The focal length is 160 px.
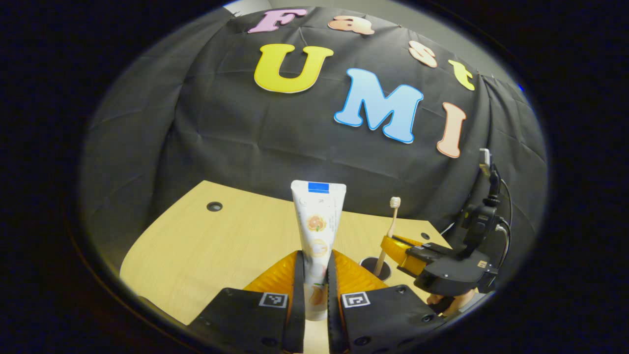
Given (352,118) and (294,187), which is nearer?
(294,187)

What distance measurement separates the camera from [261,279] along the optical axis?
8.3cm

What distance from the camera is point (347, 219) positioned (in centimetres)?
63.7

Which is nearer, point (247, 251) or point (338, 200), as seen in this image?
point (338, 200)

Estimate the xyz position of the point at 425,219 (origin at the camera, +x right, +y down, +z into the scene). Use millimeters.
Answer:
(742, 283, 848)

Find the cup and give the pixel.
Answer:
(365, 264)

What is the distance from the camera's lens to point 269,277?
3.45 inches

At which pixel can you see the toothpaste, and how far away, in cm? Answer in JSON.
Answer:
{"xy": [318, 221], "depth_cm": 10.2}

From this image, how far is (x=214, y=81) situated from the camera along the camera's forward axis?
522 millimetres

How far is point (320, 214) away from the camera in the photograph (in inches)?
4.00

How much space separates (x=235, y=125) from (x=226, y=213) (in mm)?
458

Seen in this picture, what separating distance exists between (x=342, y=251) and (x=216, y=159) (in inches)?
29.54

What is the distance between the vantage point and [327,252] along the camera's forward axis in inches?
4.12

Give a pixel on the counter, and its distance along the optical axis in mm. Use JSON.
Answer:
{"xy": [196, 246], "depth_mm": 309}

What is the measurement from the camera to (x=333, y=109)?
620 millimetres

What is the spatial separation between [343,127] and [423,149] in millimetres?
441

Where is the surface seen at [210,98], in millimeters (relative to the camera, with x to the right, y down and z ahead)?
(-537, -483, 560)

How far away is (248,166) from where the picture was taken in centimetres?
71.9

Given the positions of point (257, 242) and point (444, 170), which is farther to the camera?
point (444, 170)

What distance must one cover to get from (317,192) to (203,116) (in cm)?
85.8
